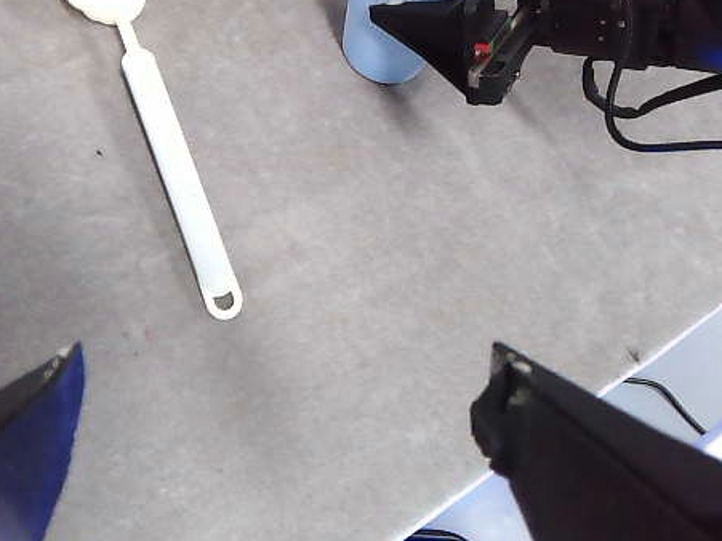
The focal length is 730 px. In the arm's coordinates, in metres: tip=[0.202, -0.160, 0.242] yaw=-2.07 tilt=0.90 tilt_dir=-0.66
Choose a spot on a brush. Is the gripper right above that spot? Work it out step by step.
Brush: pixel (148, 79)
Going straight down, the gripper lands at: (185, 538)
Offset right in the picture: about -0.039 m
Offset up in the picture: about 0.236 m
Picture right, in the arm's axes = (cos(yaw), sin(yaw)) = (cos(-2.07), sin(-2.07)) = (-0.479, -0.878)
Picture up, in the arm's axes = (-sin(yaw), cos(yaw)) = (0.878, -0.479)
Move = offset right * picture right + offset up * picture up = -0.039 * (-0.479, -0.878) + 0.236 * (0.878, -0.479) = (0.226, -0.079) m
Target = tip + move = (0.202, -0.160) + (0.226, -0.079) = (0.428, -0.239) m
Distance to move = sqrt(0.226^2 + (-0.079)^2) = 0.239 m
Lined up (within 0.02 m)? 0.239 >= 0.02, so no
